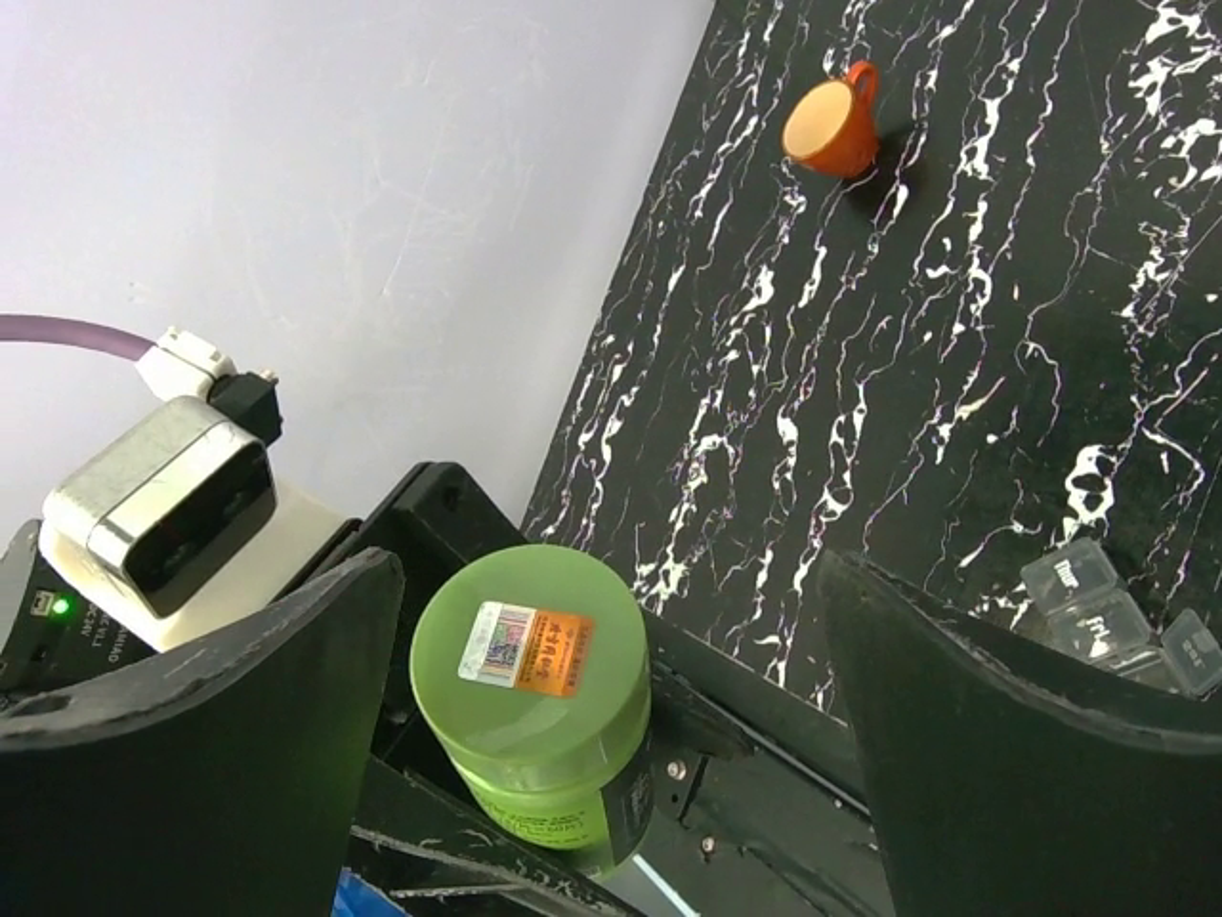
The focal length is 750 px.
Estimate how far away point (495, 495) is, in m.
0.848
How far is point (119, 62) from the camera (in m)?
0.586
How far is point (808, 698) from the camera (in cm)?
48.8
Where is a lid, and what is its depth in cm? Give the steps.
Position in the image: (524, 740)
Endpoints: (529, 545), (529, 789)
Apparent size = 789 − 545 = 244 px
Real size ≈ 5.1 cm
Depth = focal length × real size ÷ apparent size = 750 × 5.1 ÷ 244 = 15.7 cm
